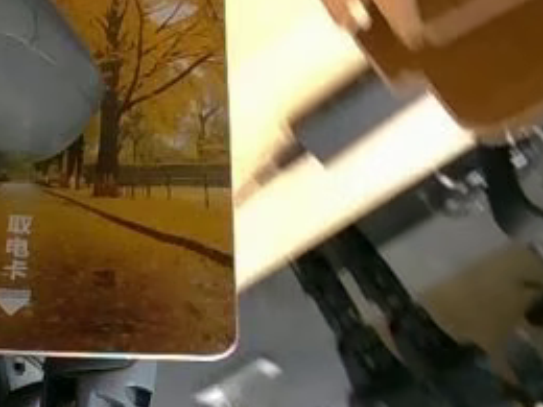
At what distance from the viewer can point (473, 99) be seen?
0.858ft

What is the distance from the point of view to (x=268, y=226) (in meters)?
0.610

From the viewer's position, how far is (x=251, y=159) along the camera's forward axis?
0.529 metres

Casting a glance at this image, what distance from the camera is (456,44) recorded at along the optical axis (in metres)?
0.269
